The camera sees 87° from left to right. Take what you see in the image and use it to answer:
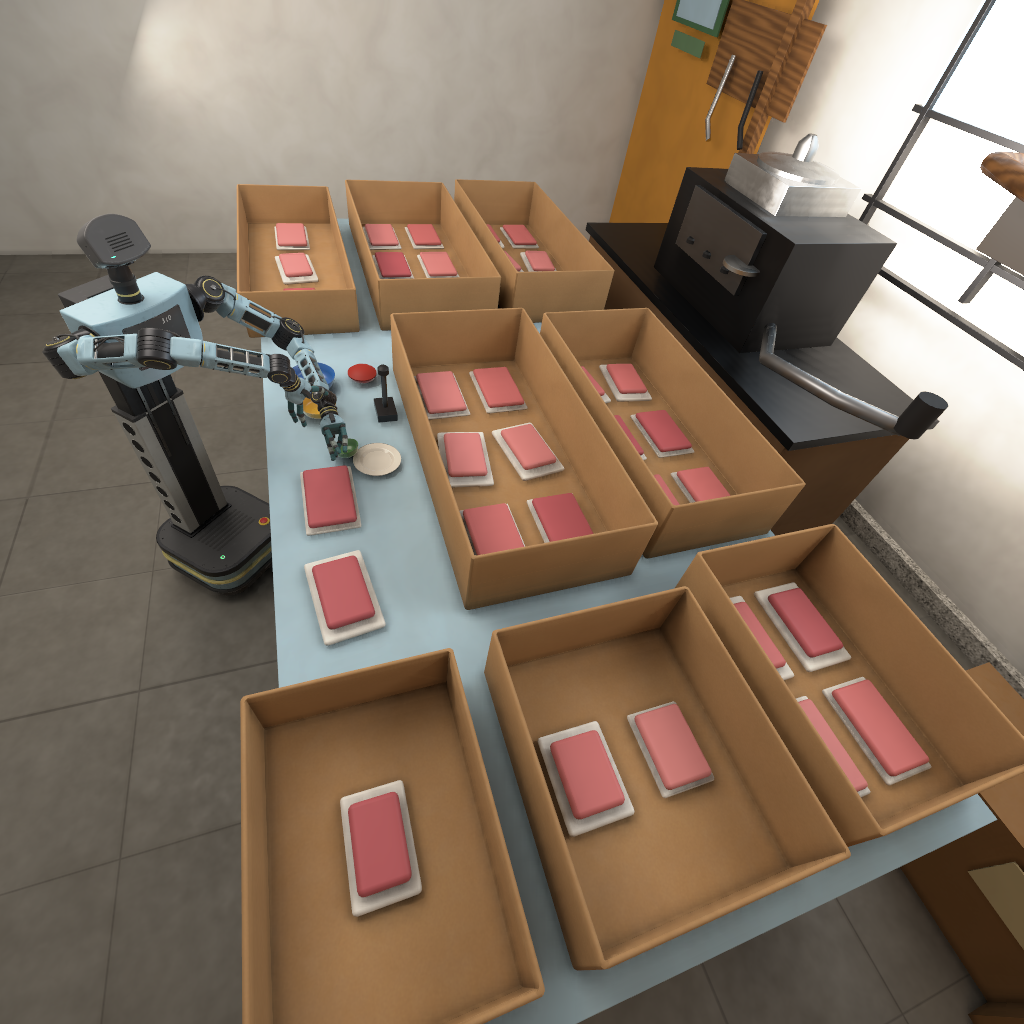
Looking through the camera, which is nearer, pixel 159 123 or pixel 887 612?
pixel 887 612

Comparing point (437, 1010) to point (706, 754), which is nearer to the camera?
point (437, 1010)

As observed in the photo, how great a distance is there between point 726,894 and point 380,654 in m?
1.05

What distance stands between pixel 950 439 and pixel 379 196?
140.14 inches

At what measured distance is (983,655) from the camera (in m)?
2.71

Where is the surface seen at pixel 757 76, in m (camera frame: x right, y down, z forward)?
(1.538, -2.728, 3.335)

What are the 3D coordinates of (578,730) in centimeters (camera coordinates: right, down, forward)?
(18.0, 59.1, 144.0)

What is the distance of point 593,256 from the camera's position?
2.96 metres

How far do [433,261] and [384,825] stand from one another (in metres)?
2.87

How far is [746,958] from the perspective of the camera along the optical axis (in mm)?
1834

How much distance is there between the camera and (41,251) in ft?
13.61

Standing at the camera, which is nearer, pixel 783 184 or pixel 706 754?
pixel 706 754

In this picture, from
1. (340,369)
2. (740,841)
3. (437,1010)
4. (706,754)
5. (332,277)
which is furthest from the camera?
(332,277)

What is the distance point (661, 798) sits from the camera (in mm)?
1373

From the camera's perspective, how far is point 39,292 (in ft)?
12.58

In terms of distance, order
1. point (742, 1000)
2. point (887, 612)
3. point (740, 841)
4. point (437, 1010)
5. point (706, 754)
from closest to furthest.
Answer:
point (437, 1010)
point (740, 841)
point (706, 754)
point (887, 612)
point (742, 1000)

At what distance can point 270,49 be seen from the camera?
3702 mm

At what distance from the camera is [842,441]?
242.5 cm

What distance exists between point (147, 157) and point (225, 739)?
13.980 ft

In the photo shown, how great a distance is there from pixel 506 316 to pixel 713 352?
43.44 inches

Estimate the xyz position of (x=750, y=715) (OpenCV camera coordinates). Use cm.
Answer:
(60.9, 51.9, 135.9)

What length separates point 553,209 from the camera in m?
3.32

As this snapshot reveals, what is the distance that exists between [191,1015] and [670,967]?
1.45 metres
